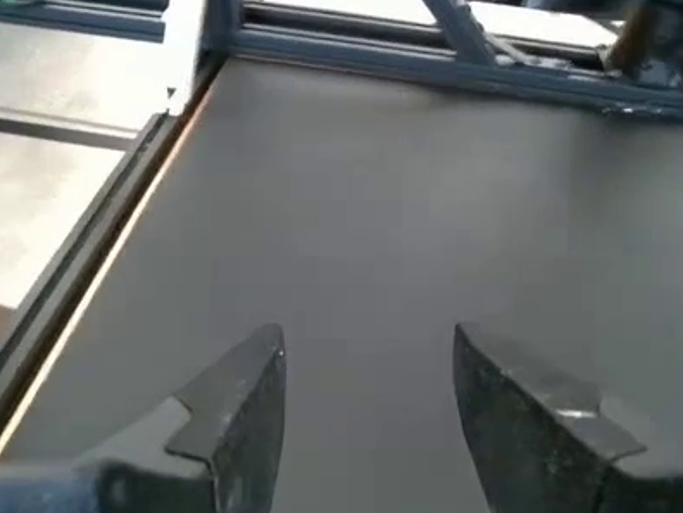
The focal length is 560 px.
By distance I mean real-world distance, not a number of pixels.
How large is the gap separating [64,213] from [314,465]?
1406 millimetres

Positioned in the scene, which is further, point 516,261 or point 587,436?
point 516,261

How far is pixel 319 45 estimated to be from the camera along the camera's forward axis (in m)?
0.471

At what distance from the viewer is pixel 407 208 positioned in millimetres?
361

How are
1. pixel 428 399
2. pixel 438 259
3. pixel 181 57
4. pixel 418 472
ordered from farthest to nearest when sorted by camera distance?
1. pixel 181 57
2. pixel 438 259
3. pixel 428 399
4. pixel 418 472

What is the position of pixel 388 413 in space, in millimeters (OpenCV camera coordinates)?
(22, 72, 258)

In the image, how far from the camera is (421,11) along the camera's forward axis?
0.534 metres

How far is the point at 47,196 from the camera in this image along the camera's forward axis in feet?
4.835

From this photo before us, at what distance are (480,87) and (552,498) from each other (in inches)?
17.54

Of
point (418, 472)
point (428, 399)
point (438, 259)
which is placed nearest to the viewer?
point (418, 472)

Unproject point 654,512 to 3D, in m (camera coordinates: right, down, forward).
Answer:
(0.028, 0.023, 0.051)

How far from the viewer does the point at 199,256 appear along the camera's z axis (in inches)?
12.44

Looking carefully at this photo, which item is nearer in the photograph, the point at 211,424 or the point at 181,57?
the point at 211,424

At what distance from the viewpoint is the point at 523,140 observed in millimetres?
428

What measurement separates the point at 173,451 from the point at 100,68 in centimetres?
219.9

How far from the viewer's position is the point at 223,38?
47.5 centimetres

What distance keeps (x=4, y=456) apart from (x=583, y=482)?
0.793ft

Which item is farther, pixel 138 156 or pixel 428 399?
pixel 138 156

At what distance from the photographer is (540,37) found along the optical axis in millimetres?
520

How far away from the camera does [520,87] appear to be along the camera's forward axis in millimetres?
469

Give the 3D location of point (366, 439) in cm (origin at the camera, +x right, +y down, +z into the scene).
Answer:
(1.1, 8.1, 24.8)

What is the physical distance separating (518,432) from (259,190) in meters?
0.299

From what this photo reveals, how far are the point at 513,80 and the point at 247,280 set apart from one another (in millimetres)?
296
